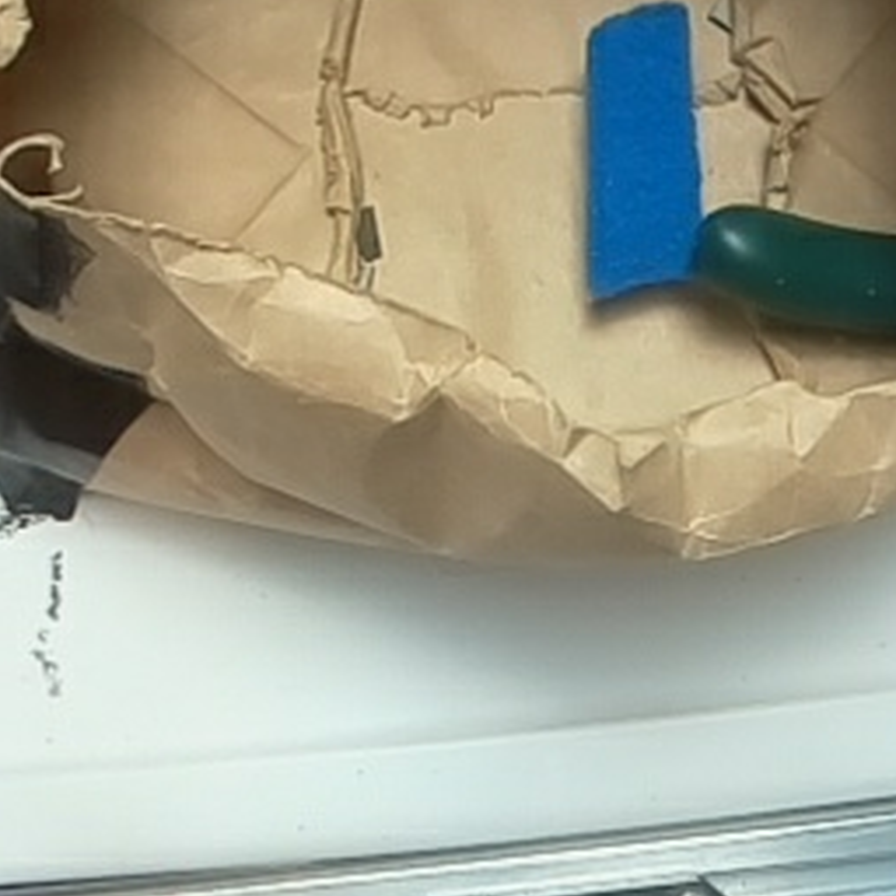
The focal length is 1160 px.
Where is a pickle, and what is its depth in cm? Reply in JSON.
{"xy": [841, 271], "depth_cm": 27.1}
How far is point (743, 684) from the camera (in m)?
0.294
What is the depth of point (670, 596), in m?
0.296
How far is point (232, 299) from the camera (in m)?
0.177
